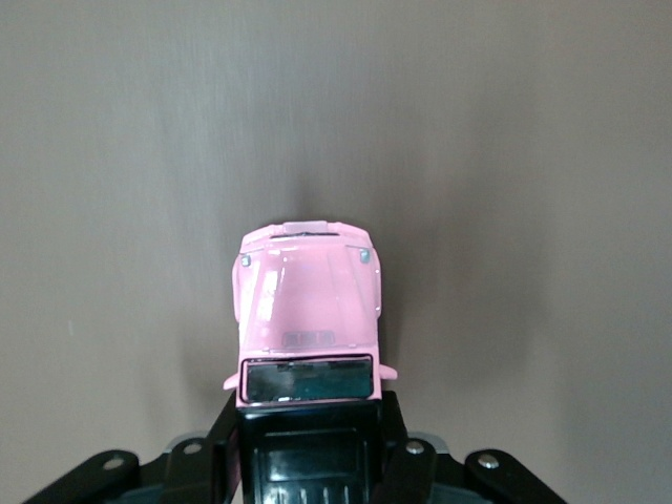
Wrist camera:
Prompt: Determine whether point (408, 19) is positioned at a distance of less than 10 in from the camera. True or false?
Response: True

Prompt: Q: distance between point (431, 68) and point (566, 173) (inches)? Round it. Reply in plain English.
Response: My estimate is 3 in.

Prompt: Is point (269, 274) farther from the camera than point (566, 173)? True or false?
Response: False

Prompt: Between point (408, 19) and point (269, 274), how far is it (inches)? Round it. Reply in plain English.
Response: Looks like 4 in.

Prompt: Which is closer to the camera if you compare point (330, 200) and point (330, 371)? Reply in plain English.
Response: point (330, 371)

